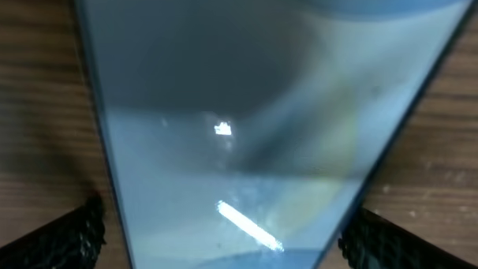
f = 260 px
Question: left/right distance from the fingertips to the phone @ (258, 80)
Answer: 0.009 meters to the right

